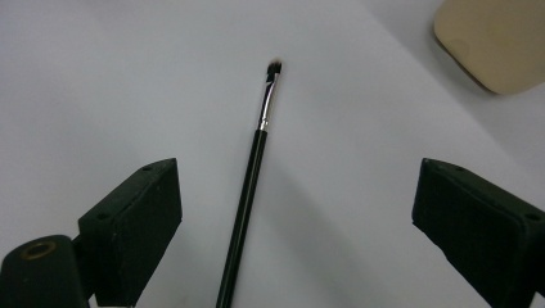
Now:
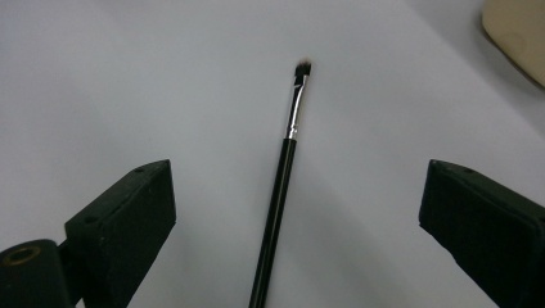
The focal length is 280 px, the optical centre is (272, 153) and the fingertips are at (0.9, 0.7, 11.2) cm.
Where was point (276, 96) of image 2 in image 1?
[249, 93]
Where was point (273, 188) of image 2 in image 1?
[245, 176]
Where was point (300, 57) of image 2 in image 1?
[272, 57]
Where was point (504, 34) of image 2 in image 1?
[452, 40]
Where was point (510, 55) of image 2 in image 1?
[458, 59]
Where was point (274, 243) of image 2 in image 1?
[243, 234]
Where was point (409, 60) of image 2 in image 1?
[371, 62]
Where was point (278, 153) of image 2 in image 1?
[250, 143]
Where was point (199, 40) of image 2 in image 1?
[179, 40]
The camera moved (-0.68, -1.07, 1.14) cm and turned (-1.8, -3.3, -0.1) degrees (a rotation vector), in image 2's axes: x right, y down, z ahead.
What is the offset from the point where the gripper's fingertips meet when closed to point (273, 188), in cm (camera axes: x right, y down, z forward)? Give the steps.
Match in image 1: (245, 176)
Lens distortion: small
With the camera's turn undone = (245, 176) rotated by (1.8, 3.3, 0.1) degrees = (261, 167)
Parallax in y = 167 - 188 = -21 px
Pixels from centre = 167 - 153 = 14 px
Depth = (focal length * move down - pixels from centre * move ahead) / parallax = (280 * (-1.07) - 14 * 1.14) / (-21) = (-299.6 - 15.96) / (-21) = -315.56 / (-21) = 15.0 cm
Right of the camera = (x - centre x) * depth / focal length = (273 - 272) * 15.0 / 280 = 0.1 cm
Down from the camera = (y - centre y) * depth / focal length = (188 - 153) * 15.0 / 280 = 1.9 cm
From the fingertips = (right, down, depth) - fingertips = (0.1, 1.9, 15.0) - (0.9, 0.7, 11.2) = (-0.8, 1.2, 3.8) cm
Between the fingers? no
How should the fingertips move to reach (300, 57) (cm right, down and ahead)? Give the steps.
Match in image 1: (272, 57)
Lens distortion: small
With the camera's turn undone = (272, 57) rotated by (1.8, 3.3, 0.1) degrees = (288, 47)
Parallax in x = 288 - 300 = -12 px
Pixels from centre = 288 - 272 = 16 px
Depth = (focal length * move right - pixels from centre * move ahead) / parallax = (280 * (-0.68) - 16 * 1.14) / (-12) = (-190.4 - 18.24) / (-12) = -208.64 / (-12) = 17.4 cm
Right of the camera = (x - centre x) * depth / focal length = (300 - 272) * 17.4 / 280 = 1.7 cm
Down from the camera = (y - centre y) * depth / focal length = (57 - 153) * 17.4 / 280 = -6.0 cm
From the fingertips = (right, down, depth) - fingertips = (1.7, -6.0, 17.4) - (0.9, 0.7, 11.2) = (0.8, -6.7, 6.2) cm
Between the fingers? no
